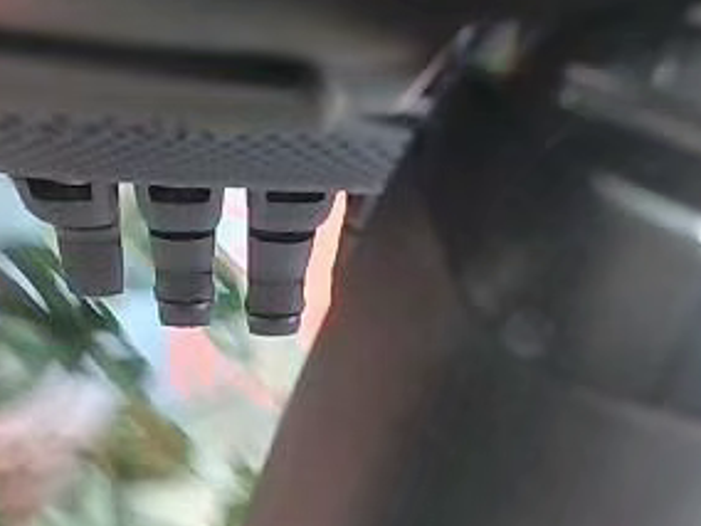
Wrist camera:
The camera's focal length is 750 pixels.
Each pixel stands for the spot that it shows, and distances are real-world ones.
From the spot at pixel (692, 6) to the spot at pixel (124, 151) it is 2.0 in.
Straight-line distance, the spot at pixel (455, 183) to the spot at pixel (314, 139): 0.6 in.
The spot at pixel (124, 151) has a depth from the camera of 3.1 in.
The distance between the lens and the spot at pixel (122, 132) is 2.9 in.
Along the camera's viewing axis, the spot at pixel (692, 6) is 2.3 in out.
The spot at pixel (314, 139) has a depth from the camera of 2.9 in.
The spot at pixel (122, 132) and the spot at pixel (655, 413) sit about 2.1 in from each other.
